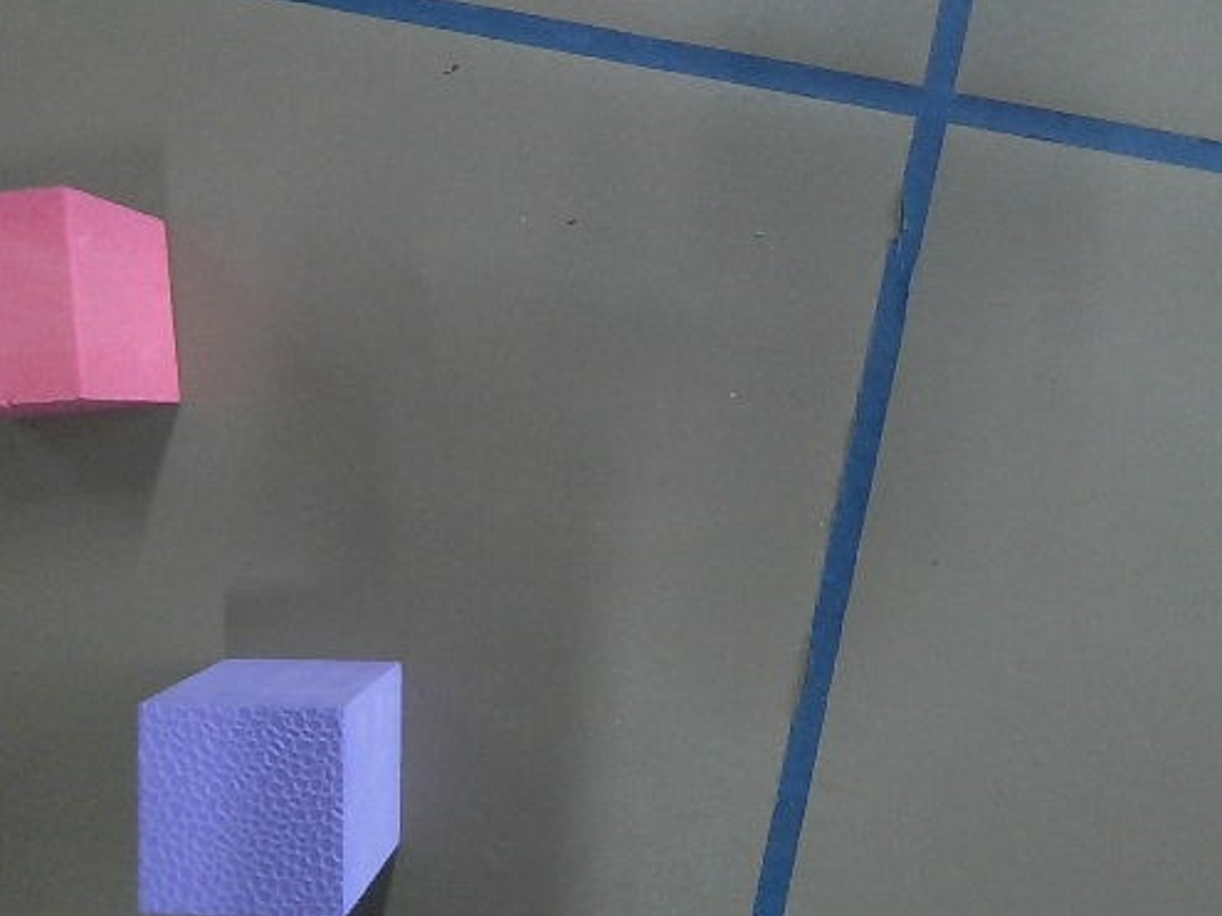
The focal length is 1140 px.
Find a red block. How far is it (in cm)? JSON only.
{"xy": [28, 299], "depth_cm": 32.9}
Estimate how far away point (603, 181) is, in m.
0.38
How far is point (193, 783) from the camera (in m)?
0.33
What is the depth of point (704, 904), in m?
0.38
